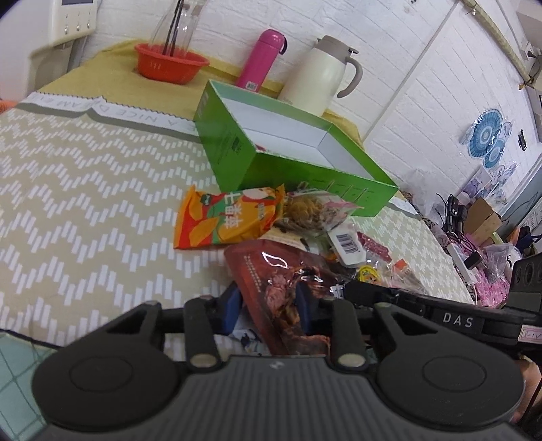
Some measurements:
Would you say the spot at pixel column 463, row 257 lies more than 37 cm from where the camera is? yes
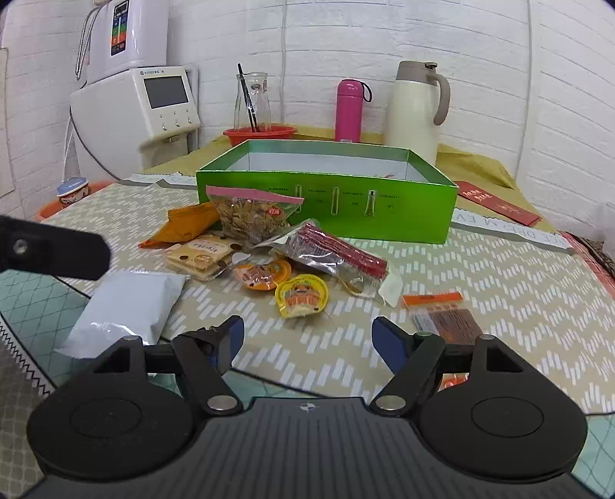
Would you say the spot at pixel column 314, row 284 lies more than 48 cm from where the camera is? no
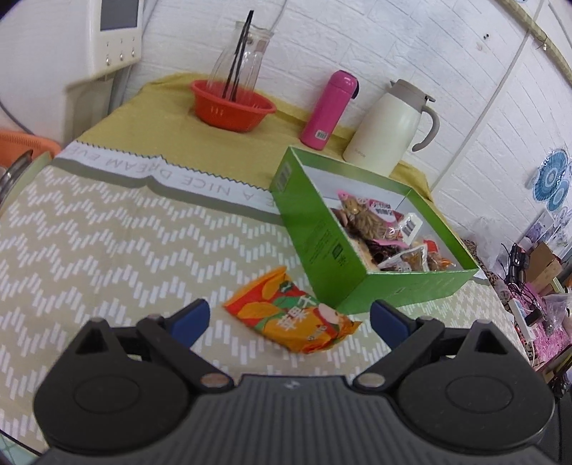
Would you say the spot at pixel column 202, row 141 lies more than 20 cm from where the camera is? yes
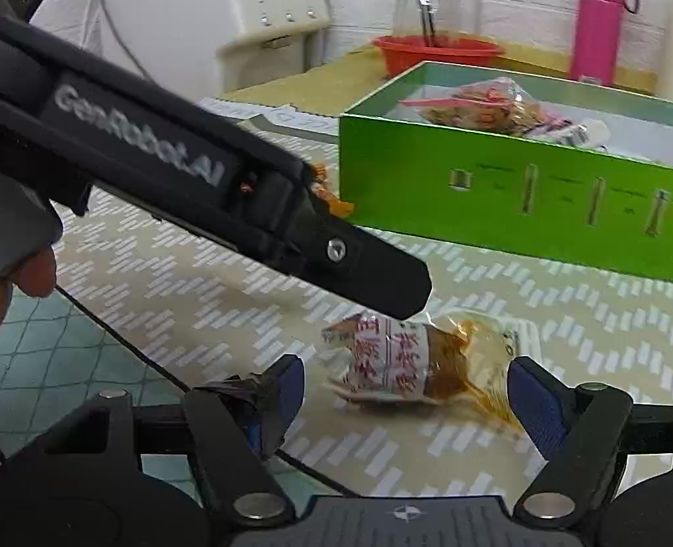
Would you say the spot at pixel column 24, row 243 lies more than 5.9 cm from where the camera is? yes
